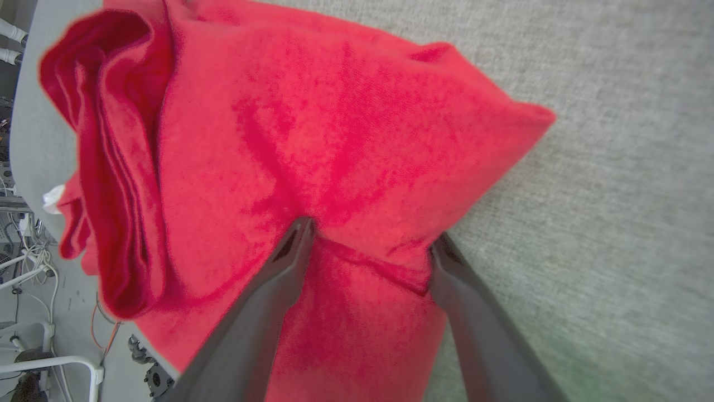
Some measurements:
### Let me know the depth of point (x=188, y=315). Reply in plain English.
Point (x=188, y=315) appears at a camera distance of 5.4 inches.

